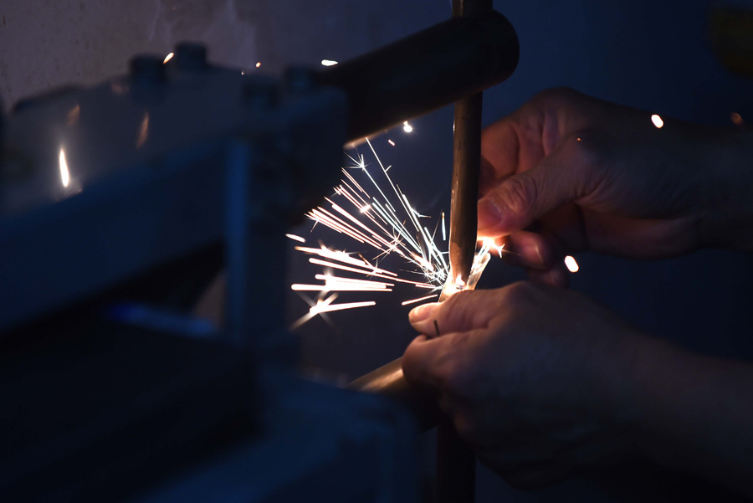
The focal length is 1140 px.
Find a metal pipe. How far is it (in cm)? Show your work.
Pixel: (424, 71)
Edge pixels: (349, 101), (516, 36)
Apparent span = √((516 − 349)² + (101 − 36)²) = 179 px
Actual span ≈ 9.0 cm
Distance from the camera = focal length × actual span ÷ apparent span = 1140 × 9.0 ÷ 179 = 57.3 cm
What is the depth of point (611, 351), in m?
0.68
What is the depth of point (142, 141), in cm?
47.7
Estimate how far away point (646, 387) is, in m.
0.68
